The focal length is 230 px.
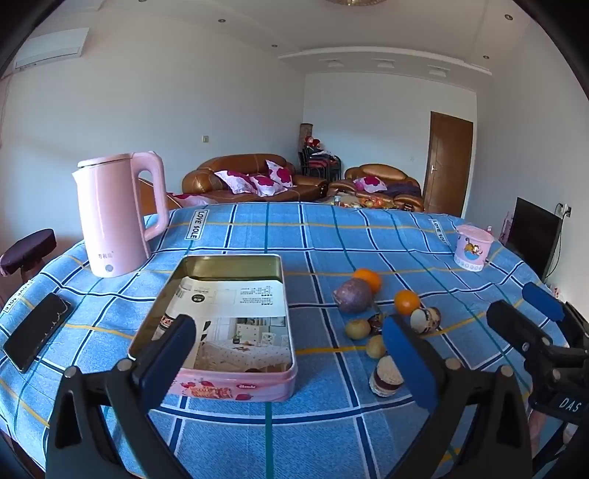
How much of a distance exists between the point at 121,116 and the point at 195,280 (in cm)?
229.4

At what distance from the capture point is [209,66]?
2.005 m

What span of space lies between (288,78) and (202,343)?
4592mm

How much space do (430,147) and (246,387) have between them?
4.518 m

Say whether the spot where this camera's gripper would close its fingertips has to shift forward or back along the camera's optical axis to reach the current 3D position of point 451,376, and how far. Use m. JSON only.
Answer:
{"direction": "back", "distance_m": 0.078}

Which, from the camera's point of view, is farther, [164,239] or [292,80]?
[292,80]

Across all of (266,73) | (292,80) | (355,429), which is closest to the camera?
(355,429)

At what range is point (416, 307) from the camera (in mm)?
263

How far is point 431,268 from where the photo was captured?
384mm

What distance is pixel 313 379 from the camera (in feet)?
0.623

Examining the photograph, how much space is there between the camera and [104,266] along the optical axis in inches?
12.00

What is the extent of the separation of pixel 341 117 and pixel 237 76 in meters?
2.223

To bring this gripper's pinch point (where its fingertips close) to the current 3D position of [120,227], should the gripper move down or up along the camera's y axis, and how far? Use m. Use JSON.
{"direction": "up", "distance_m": 0.078}

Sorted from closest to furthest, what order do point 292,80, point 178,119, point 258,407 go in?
point 258,407 < point 178,119 < point 292,80

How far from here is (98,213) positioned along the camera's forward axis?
277 millimetres

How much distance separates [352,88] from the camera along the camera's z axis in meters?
3.427

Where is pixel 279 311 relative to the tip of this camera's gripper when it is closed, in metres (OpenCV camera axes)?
(-0.011, 0.041, 0.150)

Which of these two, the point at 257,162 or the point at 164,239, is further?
the point at 257,162

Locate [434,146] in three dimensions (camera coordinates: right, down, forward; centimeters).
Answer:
(268.5, -194.3, 315.8)

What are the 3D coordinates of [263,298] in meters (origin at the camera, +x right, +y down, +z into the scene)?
(-0.033, 0.064, 0.304)

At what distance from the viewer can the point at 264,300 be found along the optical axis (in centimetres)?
30.0

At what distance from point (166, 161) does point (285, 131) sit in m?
2.430

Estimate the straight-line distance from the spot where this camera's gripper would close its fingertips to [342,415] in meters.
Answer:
0.119

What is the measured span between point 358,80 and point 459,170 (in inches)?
101.81

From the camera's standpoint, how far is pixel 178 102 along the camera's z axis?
1927 mm

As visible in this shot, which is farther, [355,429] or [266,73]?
[266,73]

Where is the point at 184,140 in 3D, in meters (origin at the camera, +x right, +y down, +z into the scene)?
(-1.206, -1.307, 2.204)
